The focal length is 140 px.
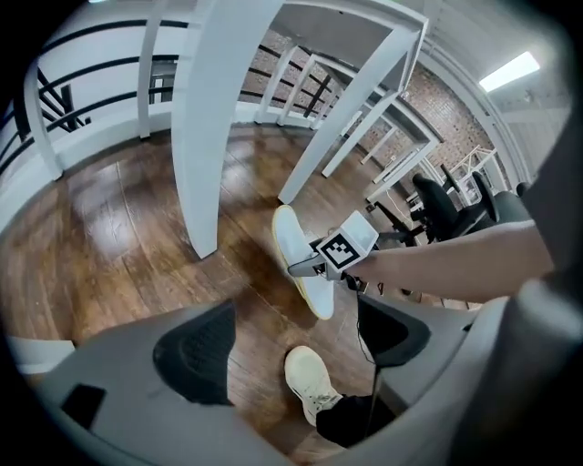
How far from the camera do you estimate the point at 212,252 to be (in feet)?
1.195

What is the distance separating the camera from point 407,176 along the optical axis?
8.042ft

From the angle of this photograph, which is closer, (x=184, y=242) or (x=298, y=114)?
(x=184, y=242)

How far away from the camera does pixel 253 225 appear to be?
47.8 cm

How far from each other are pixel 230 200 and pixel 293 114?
1.572 meters

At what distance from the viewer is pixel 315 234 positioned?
601 millimetres

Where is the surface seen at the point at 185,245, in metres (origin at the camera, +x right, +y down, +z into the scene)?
(-0.308, 0.040, 0.334)

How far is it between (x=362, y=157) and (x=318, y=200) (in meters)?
2.181

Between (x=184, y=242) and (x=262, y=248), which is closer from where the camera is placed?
(x=184, y=242)

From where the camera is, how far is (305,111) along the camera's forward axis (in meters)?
1.448

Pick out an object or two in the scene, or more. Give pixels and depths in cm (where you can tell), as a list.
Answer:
- slipper (296, 251): 37.0 cm
- shoe (311, 381)

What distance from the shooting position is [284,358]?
297 mm

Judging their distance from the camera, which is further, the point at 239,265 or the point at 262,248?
the point at 262,248

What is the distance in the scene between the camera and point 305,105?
134.9 centimetres

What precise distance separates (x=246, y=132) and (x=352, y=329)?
126.7 cm

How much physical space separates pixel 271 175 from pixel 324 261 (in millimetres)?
572

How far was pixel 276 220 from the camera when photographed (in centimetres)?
35.0

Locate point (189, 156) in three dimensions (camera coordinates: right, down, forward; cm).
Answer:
(-11.5, -8.3, 11.9)
